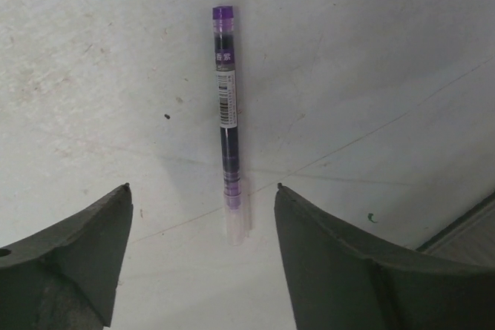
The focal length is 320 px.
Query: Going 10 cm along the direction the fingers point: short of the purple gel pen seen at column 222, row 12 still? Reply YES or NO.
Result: NO
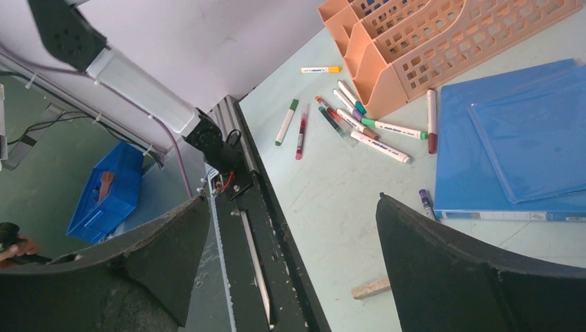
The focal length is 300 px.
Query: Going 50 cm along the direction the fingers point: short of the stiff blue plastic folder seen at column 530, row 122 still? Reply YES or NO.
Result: NO
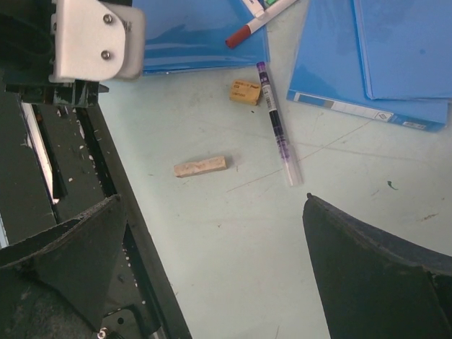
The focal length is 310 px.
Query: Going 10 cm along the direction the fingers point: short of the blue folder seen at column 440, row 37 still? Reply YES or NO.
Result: YES
